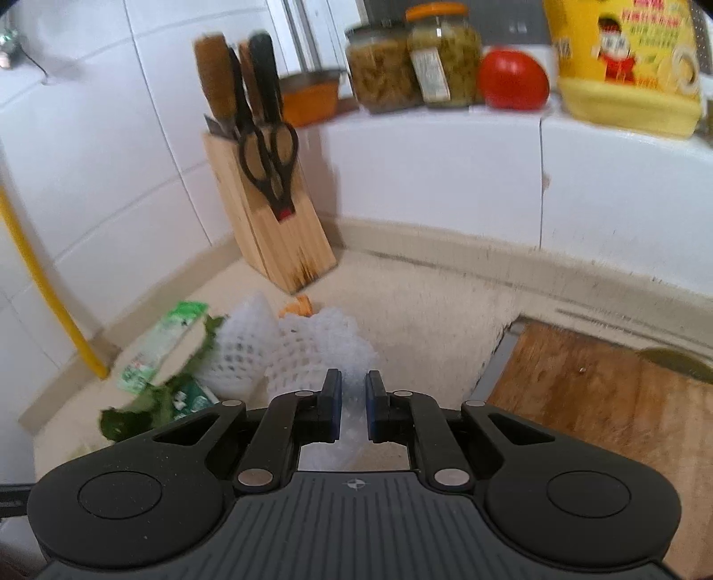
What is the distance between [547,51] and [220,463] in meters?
0.434

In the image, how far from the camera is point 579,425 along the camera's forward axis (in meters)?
0.164

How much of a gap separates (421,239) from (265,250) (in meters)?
0.186

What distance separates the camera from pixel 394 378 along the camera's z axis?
0.267 meters

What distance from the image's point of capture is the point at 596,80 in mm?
153

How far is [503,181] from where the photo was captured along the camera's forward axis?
0.906ft

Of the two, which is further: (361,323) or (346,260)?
(346,260)

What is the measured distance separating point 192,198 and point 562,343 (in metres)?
0.515

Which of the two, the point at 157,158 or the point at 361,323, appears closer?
the point at 361,323

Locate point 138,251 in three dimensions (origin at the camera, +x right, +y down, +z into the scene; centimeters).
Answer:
(-32.5, -7.2, 41.2)

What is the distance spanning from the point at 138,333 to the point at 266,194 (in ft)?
0.979

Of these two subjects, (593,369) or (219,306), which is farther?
(219,306)

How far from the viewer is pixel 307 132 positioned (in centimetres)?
39.8

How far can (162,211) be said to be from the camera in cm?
42.5

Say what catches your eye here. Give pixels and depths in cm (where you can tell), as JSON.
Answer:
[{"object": "cutting board", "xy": [602, 393], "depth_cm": 17.4}, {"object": "white foam net", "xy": [321, 353]}]

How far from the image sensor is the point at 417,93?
1.057ft

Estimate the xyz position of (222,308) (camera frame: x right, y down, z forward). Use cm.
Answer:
(-18.3, 1.0, 42.3)

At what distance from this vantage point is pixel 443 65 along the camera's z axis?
0.855 ft
